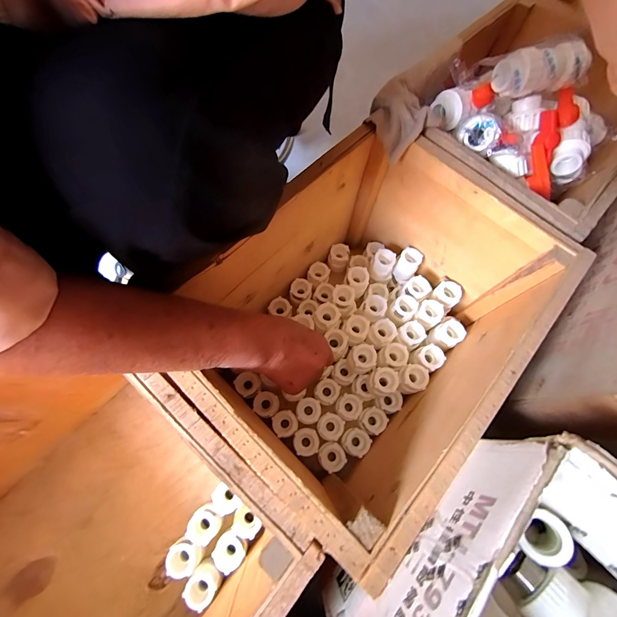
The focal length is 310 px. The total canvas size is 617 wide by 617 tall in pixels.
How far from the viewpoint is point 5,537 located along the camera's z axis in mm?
433

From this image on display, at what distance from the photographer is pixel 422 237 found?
1.651 ft

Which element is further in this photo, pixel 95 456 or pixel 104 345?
pixel 95 456

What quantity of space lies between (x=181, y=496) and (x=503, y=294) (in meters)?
0.55

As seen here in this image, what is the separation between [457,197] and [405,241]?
5.39 inches

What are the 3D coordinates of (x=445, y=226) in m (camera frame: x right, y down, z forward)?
(0.202, -0.121, 0.458)

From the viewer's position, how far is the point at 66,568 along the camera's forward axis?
430 millimetres

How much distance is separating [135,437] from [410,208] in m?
0.56

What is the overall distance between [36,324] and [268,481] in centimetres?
19.3

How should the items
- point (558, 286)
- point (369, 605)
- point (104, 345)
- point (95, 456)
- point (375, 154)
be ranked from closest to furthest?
1. point (104, 345)
2. point (369, 605)
3. point (558, 286)
4. point (375, 154)
5. point (95, 456)

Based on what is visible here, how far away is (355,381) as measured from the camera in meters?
0.49

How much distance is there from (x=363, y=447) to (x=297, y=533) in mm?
233

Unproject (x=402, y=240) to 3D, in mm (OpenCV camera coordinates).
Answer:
(163, -119, 541)

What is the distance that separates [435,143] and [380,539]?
0.43 m

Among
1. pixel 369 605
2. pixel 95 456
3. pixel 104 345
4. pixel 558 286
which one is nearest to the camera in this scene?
pixel 104 345

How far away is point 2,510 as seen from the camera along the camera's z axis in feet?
1.44

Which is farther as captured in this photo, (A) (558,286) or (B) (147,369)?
(A) (558,286)

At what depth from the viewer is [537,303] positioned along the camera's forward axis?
345mm

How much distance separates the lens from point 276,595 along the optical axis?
22.8 centimetres

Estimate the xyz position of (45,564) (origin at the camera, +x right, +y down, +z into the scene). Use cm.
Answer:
(-36.5, 35.6, 43.1)

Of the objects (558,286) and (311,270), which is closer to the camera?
(558,286)

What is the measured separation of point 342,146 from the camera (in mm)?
381

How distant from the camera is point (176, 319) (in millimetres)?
241
